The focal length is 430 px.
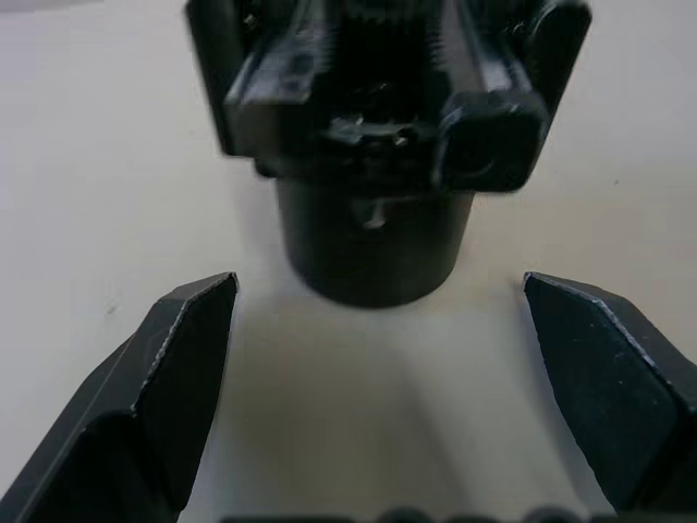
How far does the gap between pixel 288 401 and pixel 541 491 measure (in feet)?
0.18

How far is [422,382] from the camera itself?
0.317ft

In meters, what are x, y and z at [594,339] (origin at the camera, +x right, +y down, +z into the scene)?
(0.042, 0.014, 0.073)

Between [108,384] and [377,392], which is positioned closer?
[108,384]

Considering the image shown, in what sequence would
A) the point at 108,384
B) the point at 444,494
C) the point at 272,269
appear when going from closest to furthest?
the point at 108,384, the point at 444,494, the point at 272,269

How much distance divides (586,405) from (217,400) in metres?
0.07

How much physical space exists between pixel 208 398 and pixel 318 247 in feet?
0.12

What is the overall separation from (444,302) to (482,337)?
1.3cm

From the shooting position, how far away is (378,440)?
0.292 ft

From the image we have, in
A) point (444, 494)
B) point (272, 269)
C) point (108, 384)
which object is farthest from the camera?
point (272, 269)

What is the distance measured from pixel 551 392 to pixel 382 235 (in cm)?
5.2

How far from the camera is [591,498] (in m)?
0.08

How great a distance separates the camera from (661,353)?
6.2 cm

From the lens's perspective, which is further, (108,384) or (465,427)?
(465,427)

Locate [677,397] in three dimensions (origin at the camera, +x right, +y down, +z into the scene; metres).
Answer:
(0.044, 0.018, 0.057)

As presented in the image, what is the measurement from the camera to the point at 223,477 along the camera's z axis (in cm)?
8.2

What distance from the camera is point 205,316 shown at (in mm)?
78

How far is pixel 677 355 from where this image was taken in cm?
6.2

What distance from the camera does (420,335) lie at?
0.342 ft

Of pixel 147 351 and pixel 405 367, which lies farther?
pixel 405 367

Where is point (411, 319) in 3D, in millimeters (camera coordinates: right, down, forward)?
(16, 15, 107)

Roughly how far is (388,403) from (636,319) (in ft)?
0.17

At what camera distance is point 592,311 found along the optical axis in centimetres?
7.3
